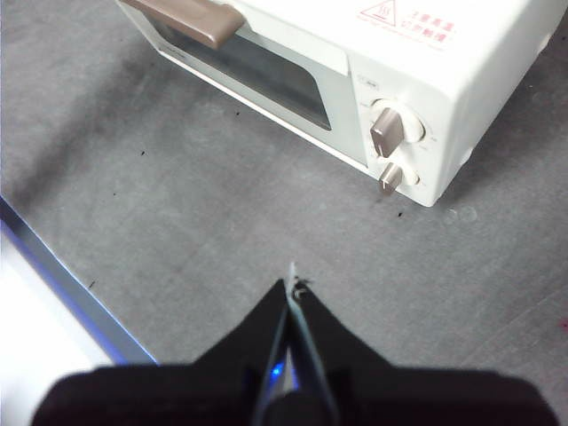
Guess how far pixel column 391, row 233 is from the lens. about 377 mm
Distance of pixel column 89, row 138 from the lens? about 503 mm
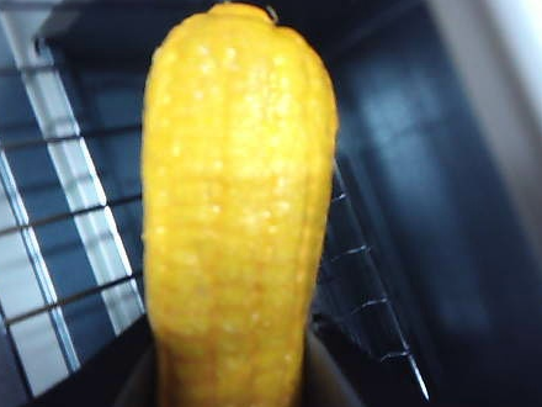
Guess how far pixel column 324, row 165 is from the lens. about 106 mm
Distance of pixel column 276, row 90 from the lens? about 99 mm
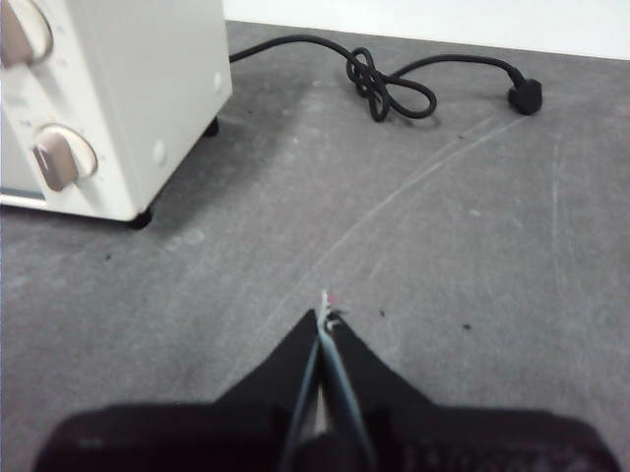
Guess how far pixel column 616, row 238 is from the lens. about 343 mm
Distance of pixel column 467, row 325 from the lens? about 278 mm
